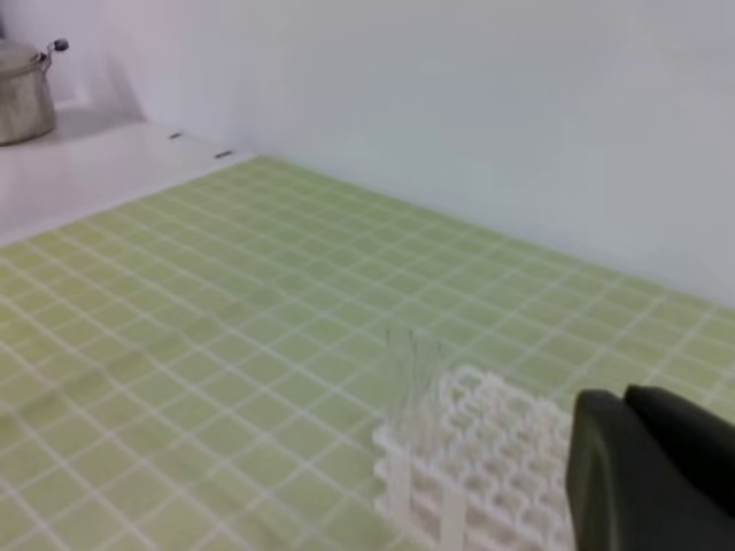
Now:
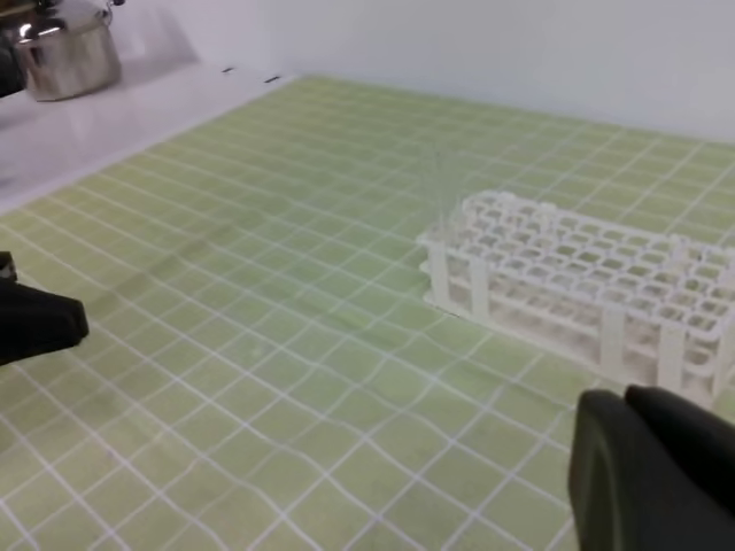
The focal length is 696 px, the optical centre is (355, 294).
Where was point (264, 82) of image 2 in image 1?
[214, 156]
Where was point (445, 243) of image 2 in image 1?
[411, 448]
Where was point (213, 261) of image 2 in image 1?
[107, 405]
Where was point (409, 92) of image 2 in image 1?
[376, 193]
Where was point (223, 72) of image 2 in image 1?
[169, 138]
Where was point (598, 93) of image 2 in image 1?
[592, 231]
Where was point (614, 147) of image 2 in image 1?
[610, 300]
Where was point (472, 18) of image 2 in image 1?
[455, 127]
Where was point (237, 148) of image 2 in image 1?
[168, 240]
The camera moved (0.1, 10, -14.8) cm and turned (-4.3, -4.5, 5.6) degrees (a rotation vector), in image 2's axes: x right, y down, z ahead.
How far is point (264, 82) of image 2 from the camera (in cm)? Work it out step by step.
Match in image 1: (214, 156)
Lens distortion: small
Without the rotation = (214, 156) rotated by (4.3, 4.5, -5.6) degrees = (253, 115)
Parallax in y = 115 - 82 = 33 px
Pixels from centre = 115 - 294 = -179 px
Depth = (focal length * move down - pixels from centre * move ahead) / parallax = (696 * 10 - (-179) * (-14.8)) / 33 = (6960 - 2649.2) / 33 = 4310.8 / 33 = 130.6 cm
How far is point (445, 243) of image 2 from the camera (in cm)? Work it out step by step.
Match in image 1: (411, 448)
Lens distortion: small
Without the rotation = (411, 448) rotated by (4.3, 4.5, -5.6) degrees = (478, 387)
Parallax in y = 387 - 243 = 144 px
Pixels from centre = 387 - 294 = 93 px
Depth = (focal length * move down - pixels from centre * move ahead) / parallax = (696 * 10 - 93 * (-14.8)) / 144 = (6960 - (-1376.4)) / 144 = 8336.4 / 144 = 57.9 cm
